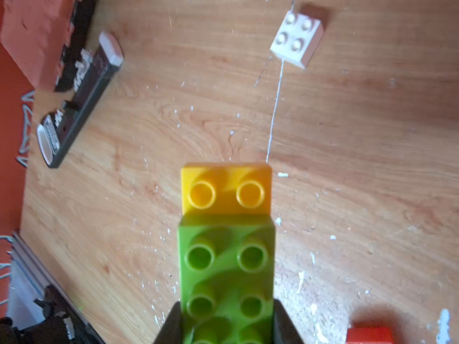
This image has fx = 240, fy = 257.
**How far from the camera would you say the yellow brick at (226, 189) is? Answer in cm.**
About 7.7 cm.

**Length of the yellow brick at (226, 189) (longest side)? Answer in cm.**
About 2.9 cm, I think.

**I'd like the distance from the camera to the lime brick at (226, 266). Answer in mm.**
Around 75 mm.

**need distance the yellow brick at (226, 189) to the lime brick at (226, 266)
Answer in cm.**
About 2.3 cm.

